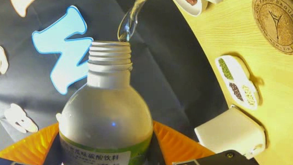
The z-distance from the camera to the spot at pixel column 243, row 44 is 28.0 centimetres.
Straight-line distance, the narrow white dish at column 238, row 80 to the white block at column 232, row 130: 15.4 centimetres.
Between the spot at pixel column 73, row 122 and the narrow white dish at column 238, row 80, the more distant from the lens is the narrow white dish at column 238, row 80.
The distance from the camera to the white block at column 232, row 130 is 40.2 centimetres.
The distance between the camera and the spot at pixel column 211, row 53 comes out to 48.7 centimetres.
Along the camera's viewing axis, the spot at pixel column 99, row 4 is 59.2 centimetres out.
